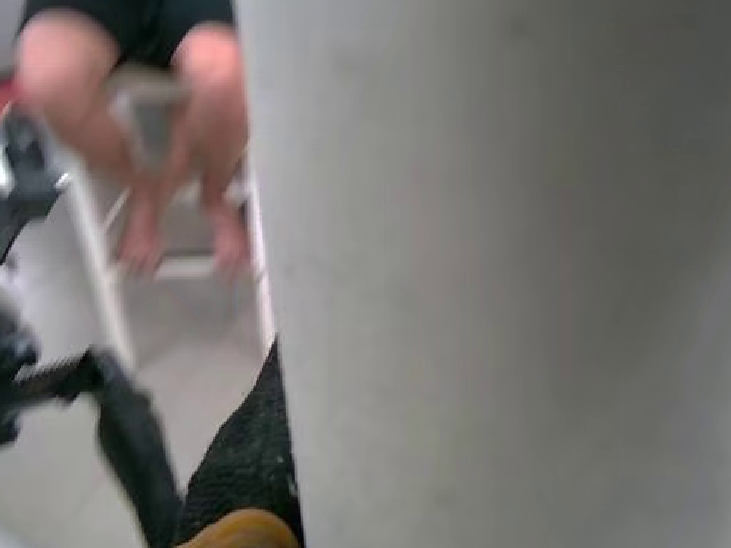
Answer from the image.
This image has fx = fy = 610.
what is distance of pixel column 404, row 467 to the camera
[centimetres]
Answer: Estimated at 6.3 centimeters.
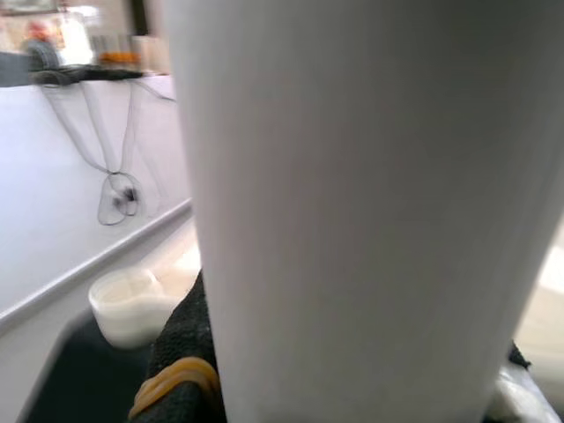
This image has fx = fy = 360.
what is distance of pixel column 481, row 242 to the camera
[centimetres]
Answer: Estimated at 5.5 centimeters.
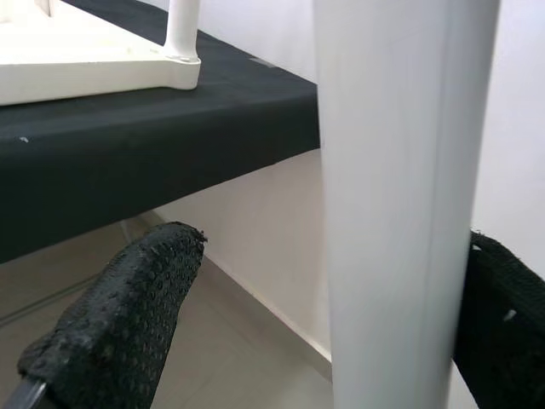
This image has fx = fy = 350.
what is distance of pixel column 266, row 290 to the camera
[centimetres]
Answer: Estimated at 90.9 centimeters.
